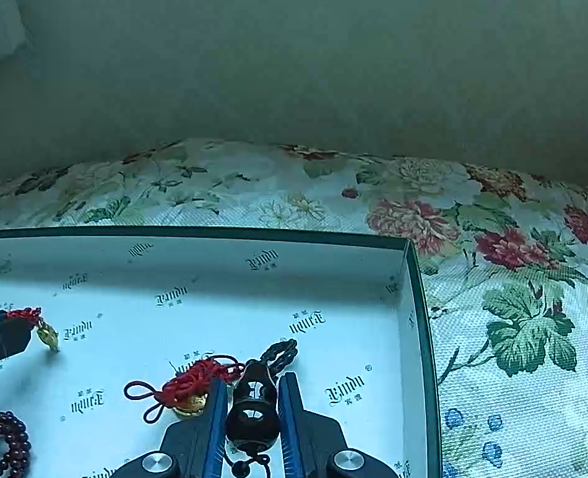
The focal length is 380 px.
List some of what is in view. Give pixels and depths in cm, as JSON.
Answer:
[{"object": "small gold charm", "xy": [49, 336], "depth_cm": 16.6}, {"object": "dark gourd-shaped pendant", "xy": [252, 413], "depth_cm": 10.3}]

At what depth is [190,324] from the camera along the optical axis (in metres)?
0.189

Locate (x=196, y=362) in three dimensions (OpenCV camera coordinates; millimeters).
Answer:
(-43, 55, 159)

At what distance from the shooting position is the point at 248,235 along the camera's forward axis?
19.7 cm

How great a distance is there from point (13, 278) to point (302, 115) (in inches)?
12.71

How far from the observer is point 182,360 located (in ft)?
0.565

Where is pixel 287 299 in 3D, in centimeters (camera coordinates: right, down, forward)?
(-0.3, 3.2, 20.1)

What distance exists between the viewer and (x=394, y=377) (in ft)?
0.540

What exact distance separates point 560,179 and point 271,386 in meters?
0.421

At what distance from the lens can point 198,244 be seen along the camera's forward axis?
7.90 inches

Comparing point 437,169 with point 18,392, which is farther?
point 437,169

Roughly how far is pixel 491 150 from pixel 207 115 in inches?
13.14

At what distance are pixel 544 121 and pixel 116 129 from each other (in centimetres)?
51.4

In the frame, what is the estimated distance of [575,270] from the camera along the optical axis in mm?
235

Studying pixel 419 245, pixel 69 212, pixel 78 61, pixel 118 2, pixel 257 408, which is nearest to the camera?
pixel 257 408

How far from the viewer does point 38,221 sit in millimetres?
293

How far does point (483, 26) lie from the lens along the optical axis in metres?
0.326

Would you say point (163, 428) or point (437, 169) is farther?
point (437, 169)
